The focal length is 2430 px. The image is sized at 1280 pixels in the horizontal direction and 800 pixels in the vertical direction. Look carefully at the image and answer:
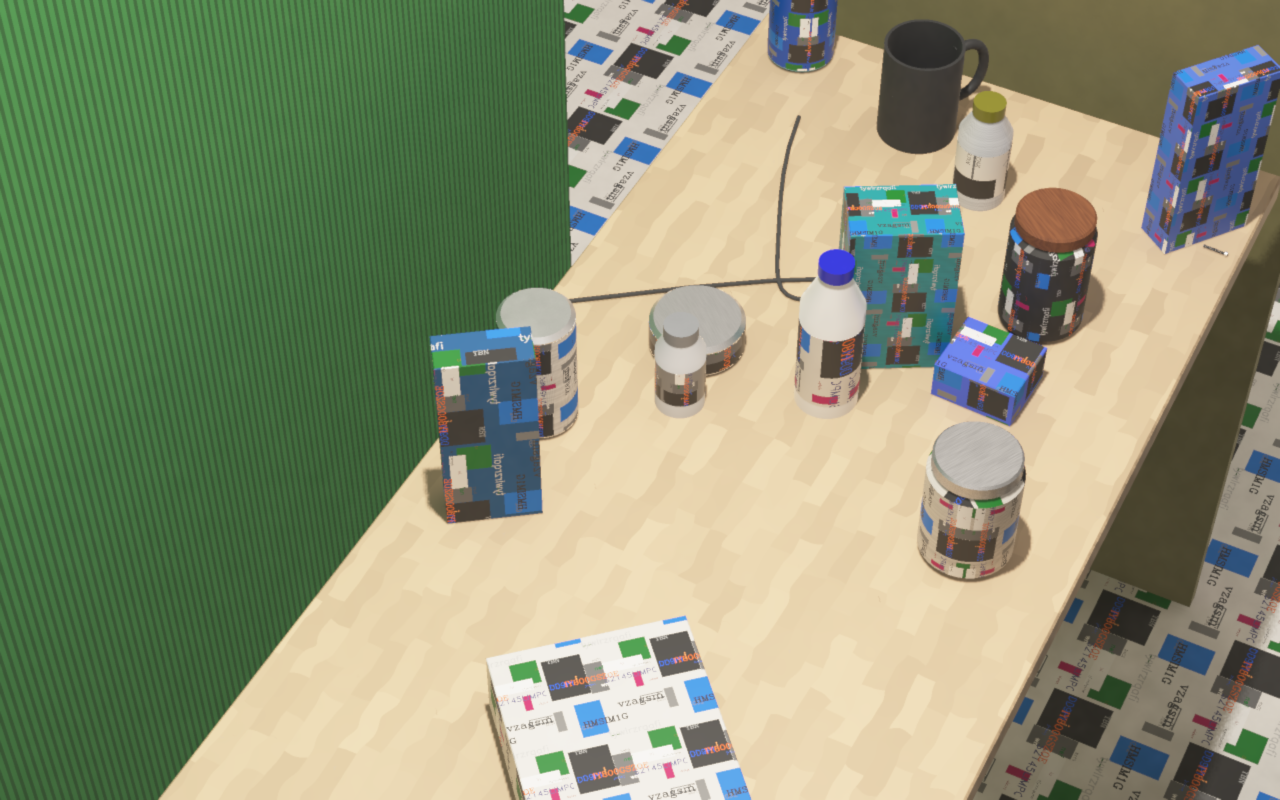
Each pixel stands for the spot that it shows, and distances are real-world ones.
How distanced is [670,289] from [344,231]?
0.345 meters

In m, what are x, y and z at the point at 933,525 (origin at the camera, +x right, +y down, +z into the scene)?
(0.234, 0.100, 1.931)

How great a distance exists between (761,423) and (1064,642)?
2.994ft

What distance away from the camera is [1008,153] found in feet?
7.281

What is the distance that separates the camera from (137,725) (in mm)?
2286

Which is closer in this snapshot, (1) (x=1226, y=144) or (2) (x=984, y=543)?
(2) (x=984, y=543)

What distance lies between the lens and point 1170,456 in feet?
8.975

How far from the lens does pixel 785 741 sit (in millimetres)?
1853

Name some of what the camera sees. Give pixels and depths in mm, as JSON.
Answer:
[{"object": "jar", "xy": [971, 499], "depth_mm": 1890}]

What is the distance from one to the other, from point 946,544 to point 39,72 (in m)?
0.787

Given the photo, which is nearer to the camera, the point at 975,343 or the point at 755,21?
the point at 975,343

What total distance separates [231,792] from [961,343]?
72.7cm

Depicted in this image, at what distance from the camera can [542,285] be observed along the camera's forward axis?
282.9 centimetres

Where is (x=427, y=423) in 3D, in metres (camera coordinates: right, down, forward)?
(-0.233, 0.026, 2.663)

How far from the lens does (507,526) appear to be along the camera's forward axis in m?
1.998

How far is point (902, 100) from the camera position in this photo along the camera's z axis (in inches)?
89.39

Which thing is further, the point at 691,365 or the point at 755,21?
the point at 755,21

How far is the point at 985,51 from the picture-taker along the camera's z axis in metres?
2.301
